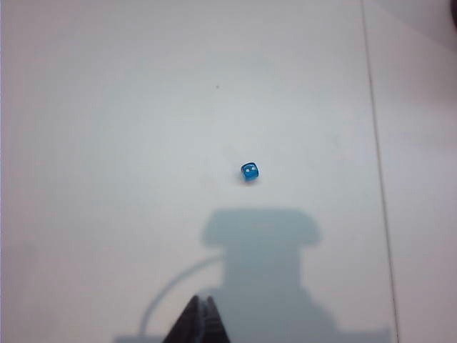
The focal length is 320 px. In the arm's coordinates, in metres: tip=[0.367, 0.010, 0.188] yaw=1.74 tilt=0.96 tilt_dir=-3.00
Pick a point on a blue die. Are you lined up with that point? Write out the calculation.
Blue die: pixel (250, 171)
Where the gripper would land, going straight down: (213, 306)
Gap right in the picture ≈ 0.025 m
Gap up in the picture ≈ 0.099 m
Picture right, in the arm's axes = (cos(yaw), sin(yaw)) = (cos(1.74), sin(1.74)) = (-0.168, 0.986)
Picture up, in the arm's axes = (-sin(yaw), cos(yaw)) = (-0.986, -0.168)
Move = gap right × picture right + gap up × picture up = 0.025 × (-0.168, 0.986) + 0.099 × (-0.986, -0.168) = (-0.102, 0.008) m
Goal = tip + move = (0.367, 0.010) + (-0.102, 0.008) = (0.265, 0.018) m
Length of the move = √((-0.102)² + 0.008²) = 0.102 m
Lined up (within 0.02 m)? 0.102 ≥ 0.02, so no
